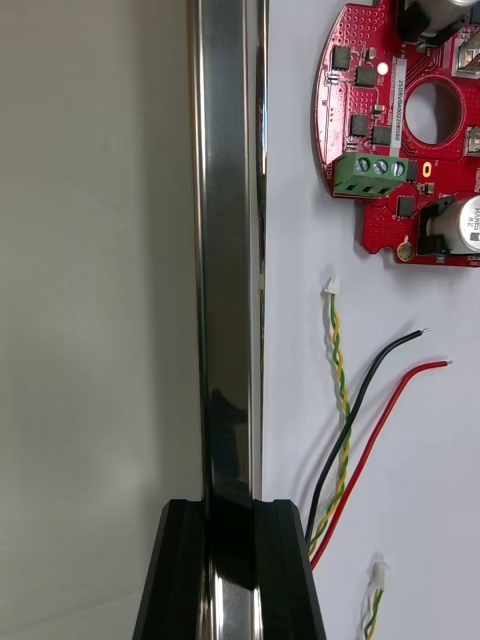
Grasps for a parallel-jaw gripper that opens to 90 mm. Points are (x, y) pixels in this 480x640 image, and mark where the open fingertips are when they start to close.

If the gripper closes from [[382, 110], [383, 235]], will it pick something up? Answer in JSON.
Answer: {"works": true}

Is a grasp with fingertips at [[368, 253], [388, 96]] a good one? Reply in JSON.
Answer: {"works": true}

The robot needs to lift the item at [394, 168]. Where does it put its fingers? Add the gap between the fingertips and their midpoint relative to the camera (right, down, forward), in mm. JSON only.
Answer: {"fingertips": [[370, 99], [372, 245]], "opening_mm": 44, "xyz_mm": [44, -46, 124]}

